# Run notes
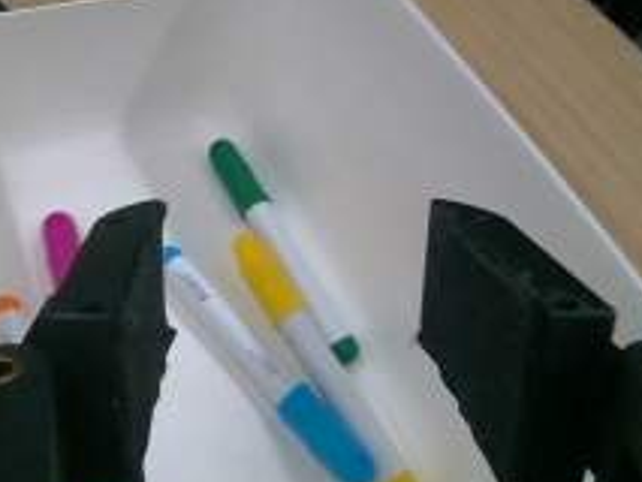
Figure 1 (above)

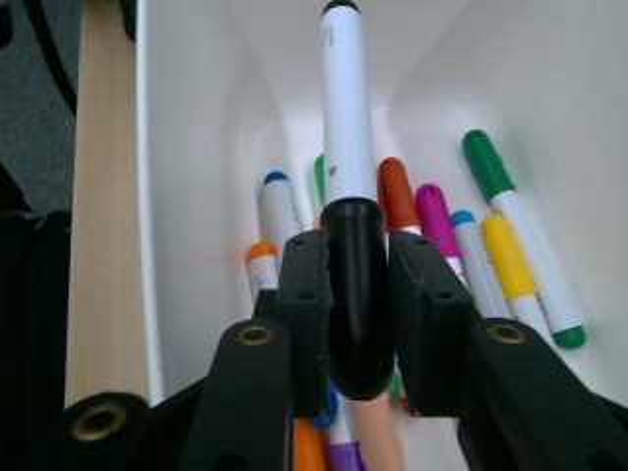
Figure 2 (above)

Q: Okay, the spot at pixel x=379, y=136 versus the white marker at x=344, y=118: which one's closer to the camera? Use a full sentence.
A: Of the spot at pixel x=379, y=136 and the white marker at x=344, y=118, nearest the camera position is the white marker at x=344, y=118.
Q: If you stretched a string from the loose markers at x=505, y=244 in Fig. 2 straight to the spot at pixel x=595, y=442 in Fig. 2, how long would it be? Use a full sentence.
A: The estimated distance from the spot at pixel x=595, y=442 in Fig. 2 to the loose markers at x=505, y=244 in Fig. 2 is 18.6 centimetres.
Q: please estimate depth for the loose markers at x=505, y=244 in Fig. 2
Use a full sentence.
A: From where the picture was taken, the loose markers at x=505, y=244 in Fig. 2 is about 21.9 centimetres away.
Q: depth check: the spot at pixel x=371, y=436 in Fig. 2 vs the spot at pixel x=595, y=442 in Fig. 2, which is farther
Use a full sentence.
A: Depth comparison of the spot at pixel x=371, y=436 in Fig. 2 and the spot at pixel x=595, y=442 in Fig. 2: the farther is the spot at pixel x=371, y=436 in Fig. 2.
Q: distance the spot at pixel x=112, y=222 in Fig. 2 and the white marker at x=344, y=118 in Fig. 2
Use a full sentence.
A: The actual distance between the spot at pixel x=112, y=222 in Fig. 2 and the white marker at x=344, y=118 in Fig. 2 is close to 17.0 centimetres.
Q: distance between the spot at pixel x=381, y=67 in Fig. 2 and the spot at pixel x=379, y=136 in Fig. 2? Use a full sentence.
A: distance from the spot at pixel x=381, y=67 in Fig. 2 to the spot at pixel x=379, y=136 in Fig. 2 is roughly 4.0 centimetres
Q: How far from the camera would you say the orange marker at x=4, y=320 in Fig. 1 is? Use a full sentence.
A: The depth of the orange marker at x=4, y=320 in Fig. 1 is 26.1 centimetres.
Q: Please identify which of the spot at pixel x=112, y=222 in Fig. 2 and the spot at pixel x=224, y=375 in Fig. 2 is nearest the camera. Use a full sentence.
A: Of the two, the spot at pixel x=112, y=222 in Fig. 2 and the spot at pixel x=224, y=375 in Fig. 2, the one nearest the camera is the spot at pixel x=224, y=375 in Fig. 2.
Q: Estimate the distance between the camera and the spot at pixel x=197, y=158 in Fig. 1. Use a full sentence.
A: The spot at pixel x=197, y=158 in Fig. 1 is at a depth of 34.7 centimetres.
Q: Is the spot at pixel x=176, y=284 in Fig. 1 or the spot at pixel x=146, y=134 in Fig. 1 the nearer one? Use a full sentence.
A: Comparing how far the spot at pixel x=176, y=284 in Fig. 1 and the spot at pixel x=146, y=134 in Fig. 1 are from the camera, the nearer is the spot at pixel x=176, y=284 in Fig. 1.
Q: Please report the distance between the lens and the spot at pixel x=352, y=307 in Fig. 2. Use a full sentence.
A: The scene depth at the spot at pixel x=352, y=307 in Fig. 2 is 9.3 centimetres.
